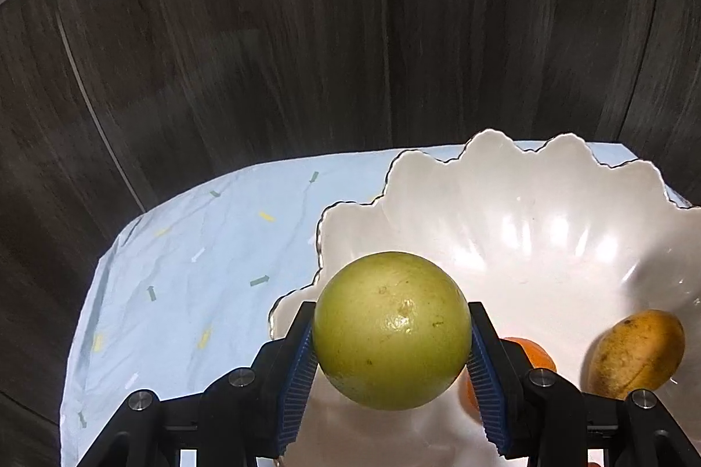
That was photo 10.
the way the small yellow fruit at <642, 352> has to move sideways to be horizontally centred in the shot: left.
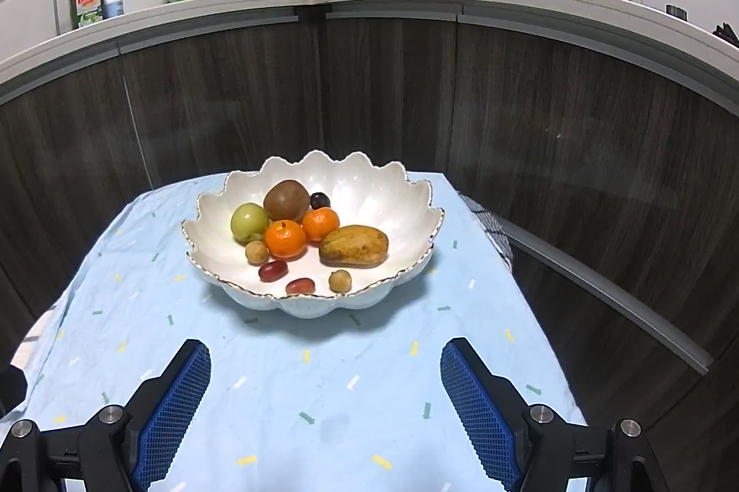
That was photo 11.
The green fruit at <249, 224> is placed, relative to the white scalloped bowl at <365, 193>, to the left in this shot.
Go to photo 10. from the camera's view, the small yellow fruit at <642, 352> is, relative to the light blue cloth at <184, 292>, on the right.
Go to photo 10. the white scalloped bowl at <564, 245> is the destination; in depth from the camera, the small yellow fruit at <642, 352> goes farther
